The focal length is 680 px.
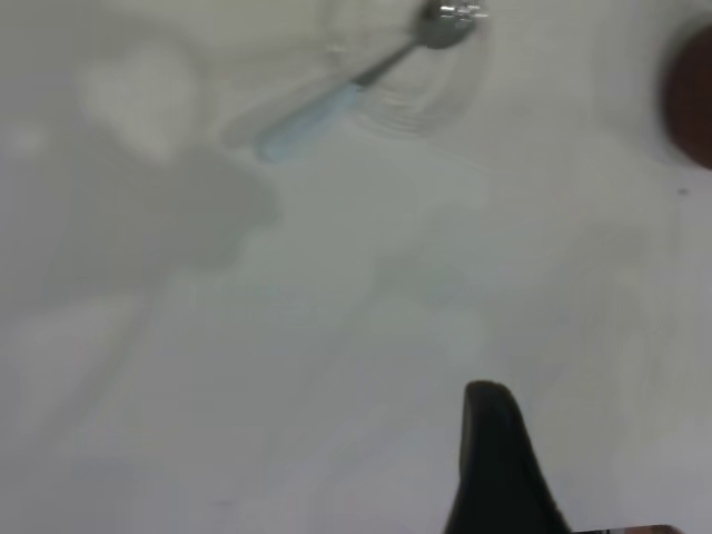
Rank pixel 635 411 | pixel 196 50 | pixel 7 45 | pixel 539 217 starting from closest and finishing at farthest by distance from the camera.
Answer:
pixel 7 45
pixel 196 50
pixel 539 217
pixel 635 411

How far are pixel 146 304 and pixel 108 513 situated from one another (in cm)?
10.8

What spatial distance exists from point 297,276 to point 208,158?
75mm

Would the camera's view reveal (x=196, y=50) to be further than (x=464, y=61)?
No

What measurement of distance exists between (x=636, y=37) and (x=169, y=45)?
10.61 inches

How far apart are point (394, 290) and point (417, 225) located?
0.127ft

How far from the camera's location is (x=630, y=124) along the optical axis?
0.417 m

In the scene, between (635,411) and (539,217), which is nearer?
(539,217)

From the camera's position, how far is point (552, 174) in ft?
1.324

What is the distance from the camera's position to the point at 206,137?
1.059 ft

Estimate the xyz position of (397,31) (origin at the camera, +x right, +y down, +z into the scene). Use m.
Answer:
(0.017, -0.124, 0.348)

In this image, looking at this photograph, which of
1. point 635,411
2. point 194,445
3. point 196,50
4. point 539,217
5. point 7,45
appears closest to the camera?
point 7,45

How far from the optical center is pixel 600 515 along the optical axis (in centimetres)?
47.9

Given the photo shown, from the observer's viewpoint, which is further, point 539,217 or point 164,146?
point 539,217

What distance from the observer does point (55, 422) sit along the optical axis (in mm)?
323

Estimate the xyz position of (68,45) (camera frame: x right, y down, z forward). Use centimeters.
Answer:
(-12.6, -9.8, 29.4)

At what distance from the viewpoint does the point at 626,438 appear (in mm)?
473

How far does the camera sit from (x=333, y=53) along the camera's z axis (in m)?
0.338

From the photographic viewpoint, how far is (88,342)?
12.65 inches

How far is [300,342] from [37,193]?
0.145 m

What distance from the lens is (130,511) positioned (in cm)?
34.7

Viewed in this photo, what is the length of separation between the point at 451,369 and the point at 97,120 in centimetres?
23.4

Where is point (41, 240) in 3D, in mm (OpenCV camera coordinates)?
(-142, -15, 305)
